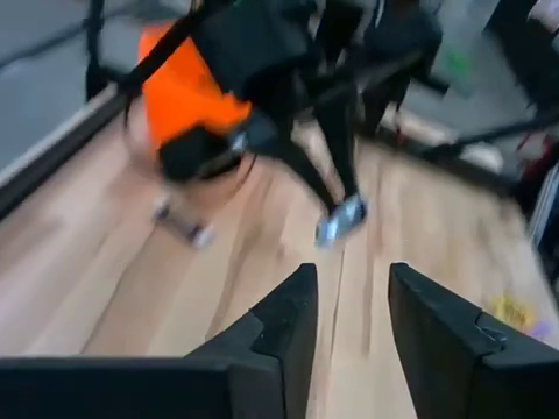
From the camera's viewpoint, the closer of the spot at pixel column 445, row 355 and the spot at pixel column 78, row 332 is the spot at pixel column 445, row 355.
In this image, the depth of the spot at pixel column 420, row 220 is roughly 0.60 m.
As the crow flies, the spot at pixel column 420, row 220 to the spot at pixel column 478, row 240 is 0.11 m.
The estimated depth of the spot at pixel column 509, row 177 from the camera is 0.76 m.
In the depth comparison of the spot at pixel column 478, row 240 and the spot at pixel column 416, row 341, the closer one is the spot at pixel column 416, row 341.
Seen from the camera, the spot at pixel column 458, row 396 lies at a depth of 0.06 m.
